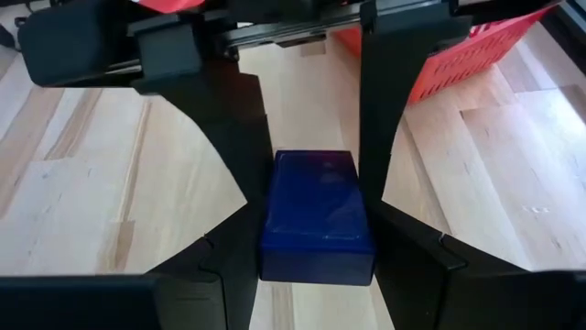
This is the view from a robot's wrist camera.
Compare point (x=347, y=170) with point (x=425, y=88): which one is closer to the camera? Tell me briefly.
Answer: Looks like point (x=347, y=170).
Looking at this photo, would you say the navy block at (x=319, y=213) is nearer to the camera than point (x=289, y=300)?
Answer: yep
In the actual world, the navy block at (x=319, y=213) is how far from point (x=289, y=180)? Answer in a sentence.
Answer: That's roughly 2.1cm.
please estimate depth for point (x=355, y=284)
Tell me briefly.
Answer: Roughly 9.2cm.
Checking: how far is point (x=289, y=180) from my camera right now? Answer in a sentence.
Answer: It's 11.2cm away.
